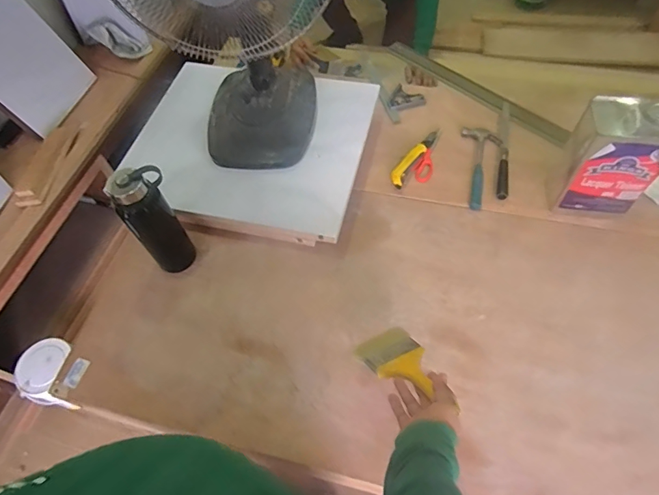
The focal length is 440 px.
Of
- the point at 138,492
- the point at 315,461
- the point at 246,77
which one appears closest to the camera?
the point at 138,492

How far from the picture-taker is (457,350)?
2.700 feet

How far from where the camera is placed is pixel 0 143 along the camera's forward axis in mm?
1496

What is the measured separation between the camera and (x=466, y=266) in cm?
91.5

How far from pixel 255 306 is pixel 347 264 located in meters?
0.208

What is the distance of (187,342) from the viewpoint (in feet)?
2.806

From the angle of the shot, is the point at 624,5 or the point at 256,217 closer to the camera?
the point at 256,217

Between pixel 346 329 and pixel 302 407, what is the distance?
169 mm

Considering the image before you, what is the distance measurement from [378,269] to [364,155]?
0.300m

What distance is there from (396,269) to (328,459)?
38.5 cm

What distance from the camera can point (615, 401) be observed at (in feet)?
2.519

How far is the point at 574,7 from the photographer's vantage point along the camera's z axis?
220.1 centimetres

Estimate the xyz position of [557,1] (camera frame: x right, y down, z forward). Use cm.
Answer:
(115.0, -123.6, 221.2)

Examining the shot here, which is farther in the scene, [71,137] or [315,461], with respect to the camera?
[71,137]

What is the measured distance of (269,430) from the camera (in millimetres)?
774

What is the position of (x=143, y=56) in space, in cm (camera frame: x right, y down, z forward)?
(-68.4, -70.3, 162.0)

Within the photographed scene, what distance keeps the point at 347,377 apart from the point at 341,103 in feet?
2.043

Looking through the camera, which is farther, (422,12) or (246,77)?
(422,12)

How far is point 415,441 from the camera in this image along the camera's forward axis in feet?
1.815

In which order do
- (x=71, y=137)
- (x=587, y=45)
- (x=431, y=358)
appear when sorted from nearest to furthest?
(x=431, y=358) → (x=71, y=137) → (x=587, y=45)

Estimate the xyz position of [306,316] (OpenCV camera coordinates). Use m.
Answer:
(-0.047, 0.137, 0.879)

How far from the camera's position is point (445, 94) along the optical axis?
45.33 inches

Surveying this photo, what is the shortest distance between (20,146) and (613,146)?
164.3 centimetres
